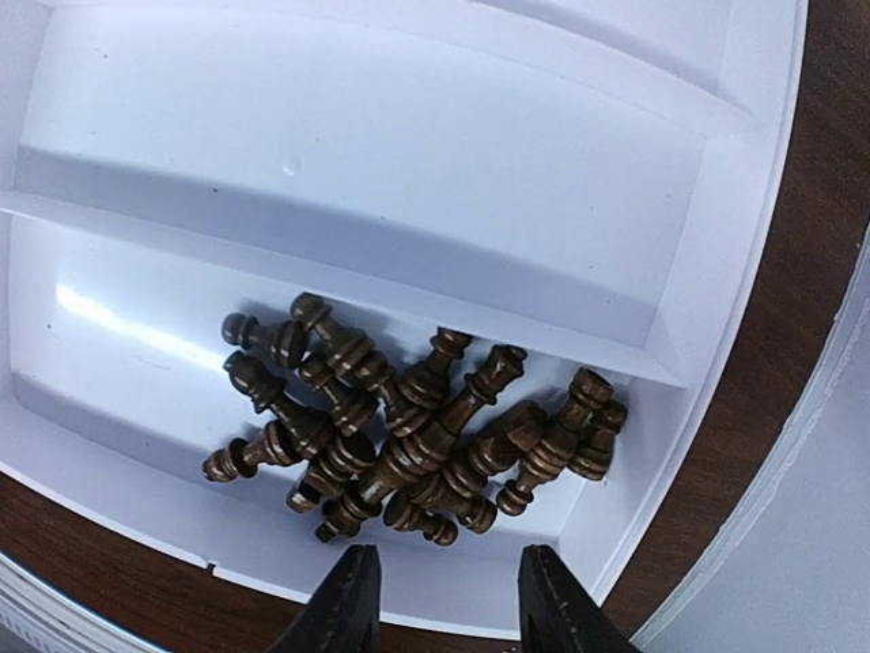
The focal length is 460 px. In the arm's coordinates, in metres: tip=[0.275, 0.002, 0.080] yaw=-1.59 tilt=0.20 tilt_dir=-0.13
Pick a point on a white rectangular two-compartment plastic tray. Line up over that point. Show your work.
White rectangular two-compartment plastic tray: at (545, 177)
Spot straight below the gripper: (444, 459)
Error right in the image ~ 0.033 m
Error up in the image ~ 0.088 m
Image right, in the arm's axes = (cos(yaw), sin(yaw)) = (cos(-1.59), sin(-1.59)) = (-0.019, -1.000)
Image up, in the arm's axes = (-sin(yaw), cos(yaw)) = (1.000, -0.019)
Move = error right * image right + error up * image up = 0.033 * (-0.019, -1.000) + 0.088 * (1.000, -0.019) = (0.087, -0.035) m
Target = tip + move = (0.275, 0.002) + (0.087, -0.035) = (0.362, -0.033) m
Distance to move = sqrt(0.087**2 + (-0.035)**2) = 0.094 m
Already lined up (within 0.02 m)? 0.094 >= 0.02, so no
